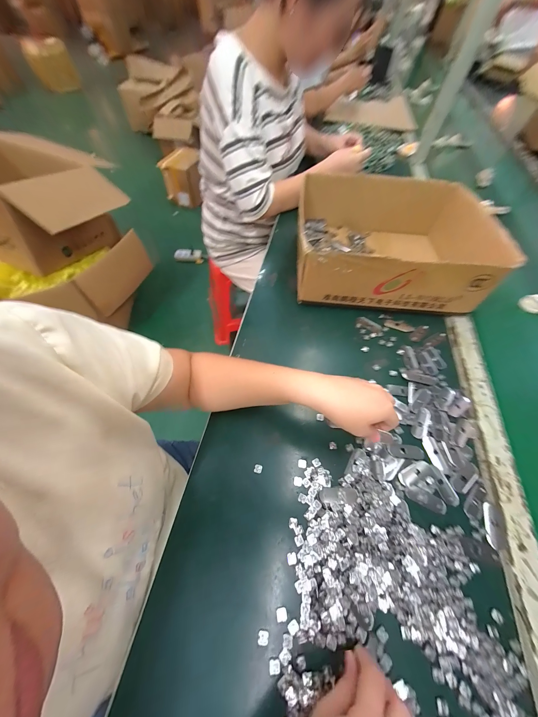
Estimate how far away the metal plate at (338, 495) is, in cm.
32.2
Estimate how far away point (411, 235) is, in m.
0.461
